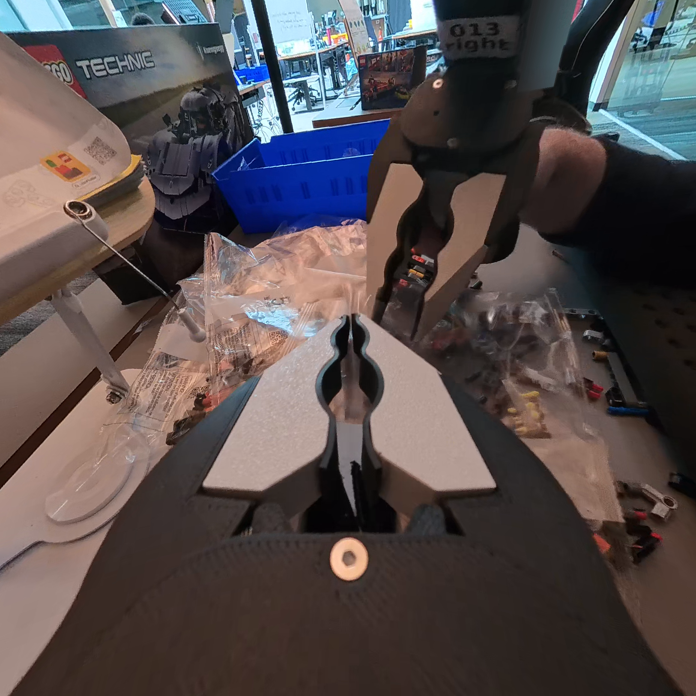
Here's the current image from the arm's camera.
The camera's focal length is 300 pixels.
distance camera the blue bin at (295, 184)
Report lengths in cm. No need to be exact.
Roughly 46 centimetres.
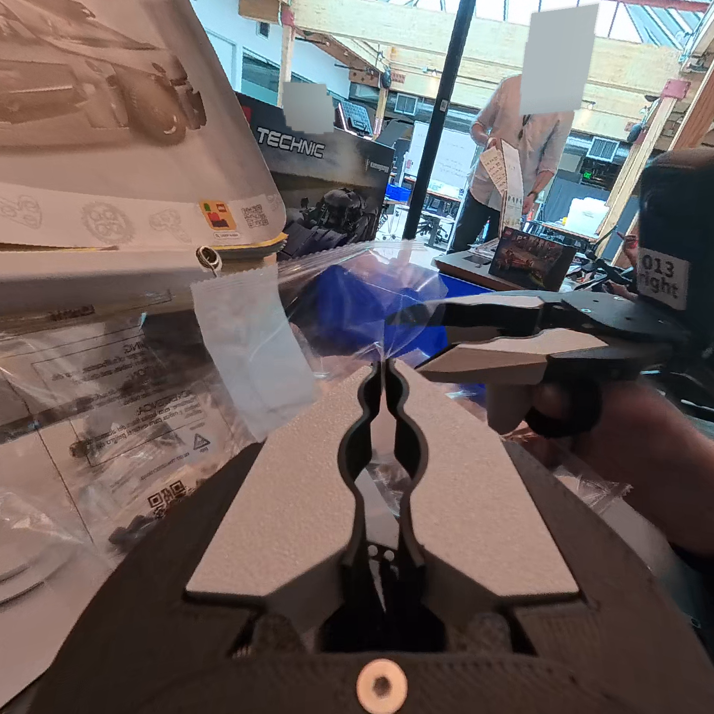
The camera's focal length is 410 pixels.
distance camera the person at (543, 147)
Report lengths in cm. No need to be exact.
Roughly 242 centimetres.
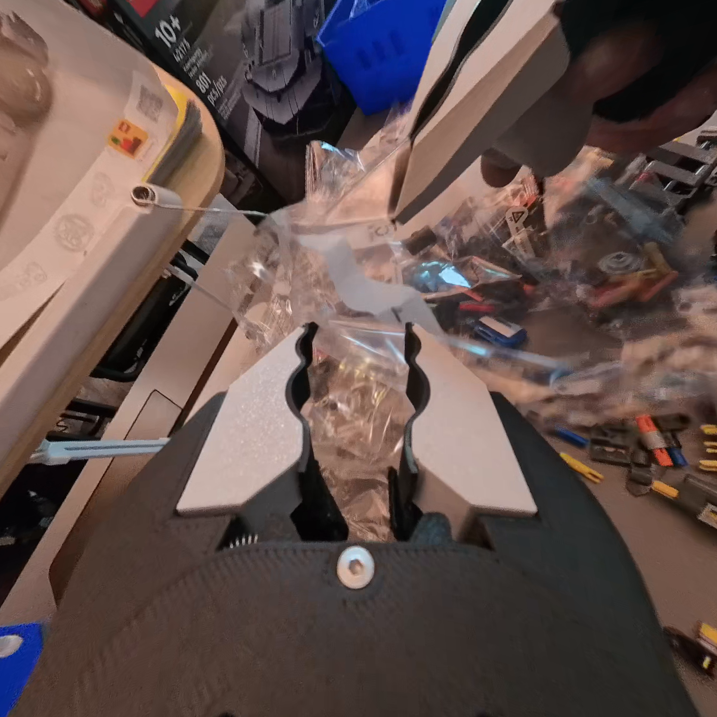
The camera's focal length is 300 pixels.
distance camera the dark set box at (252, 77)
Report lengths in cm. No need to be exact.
Roughly 34 centimetres.
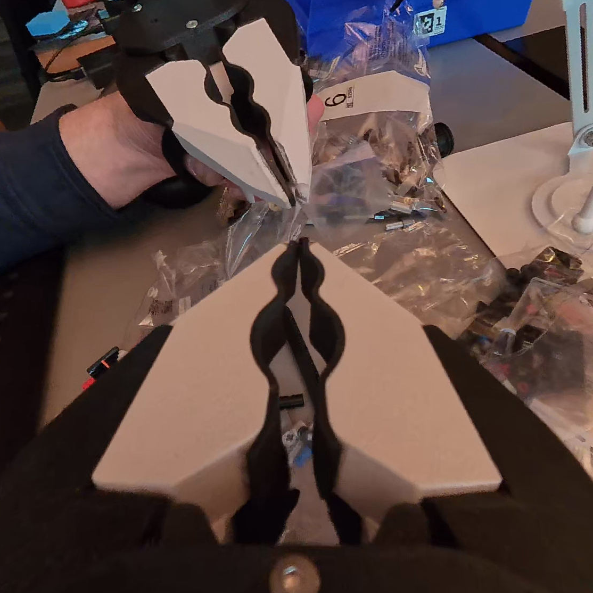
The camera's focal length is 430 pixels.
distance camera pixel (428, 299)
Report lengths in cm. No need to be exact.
Roughly 29 centimetres.
